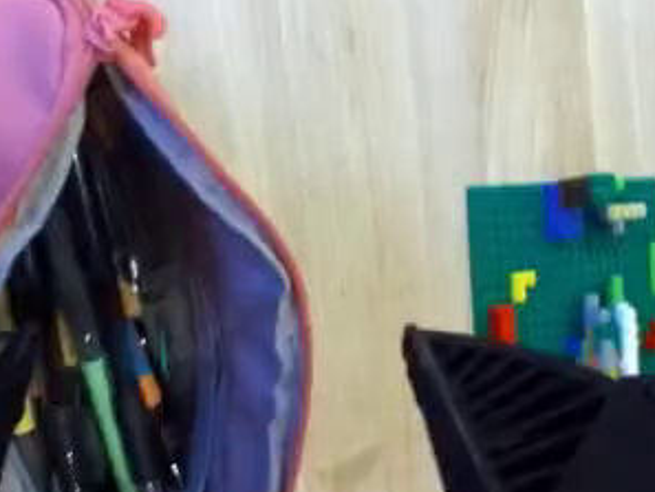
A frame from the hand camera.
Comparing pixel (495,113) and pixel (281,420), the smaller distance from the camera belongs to pixel (281,420).
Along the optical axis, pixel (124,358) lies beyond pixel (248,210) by 5 cm.
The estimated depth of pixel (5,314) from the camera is 27 cm.
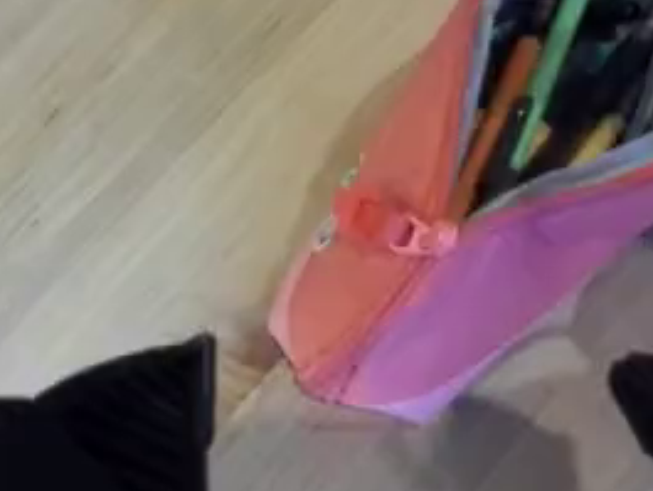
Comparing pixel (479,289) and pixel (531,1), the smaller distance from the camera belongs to pixel (479,289).
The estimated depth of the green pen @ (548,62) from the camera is 37 cm.
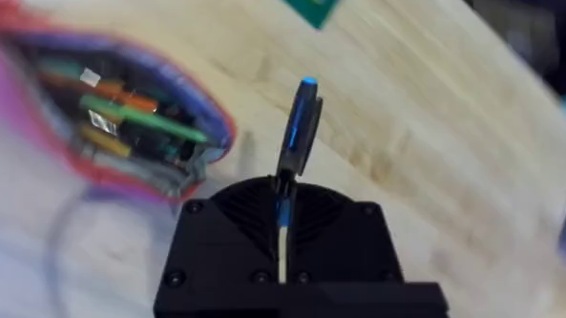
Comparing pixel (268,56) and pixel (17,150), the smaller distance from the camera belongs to pixel (17,150).
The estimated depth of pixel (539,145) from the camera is 57 cm.
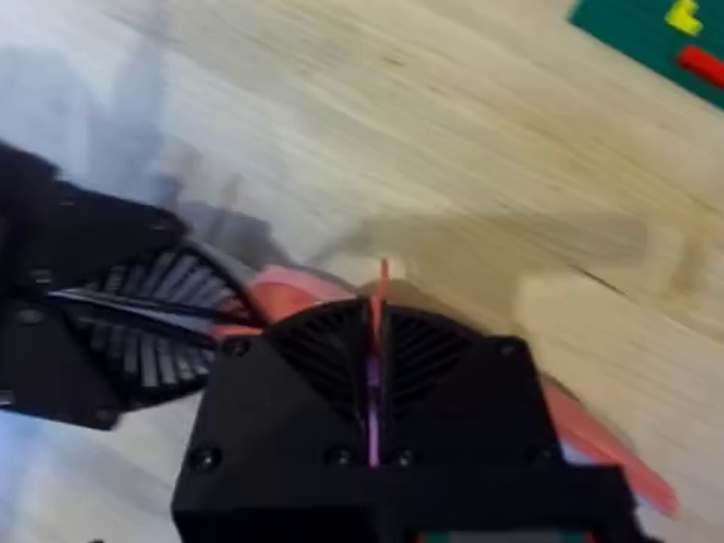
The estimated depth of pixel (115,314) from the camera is 22 cm.
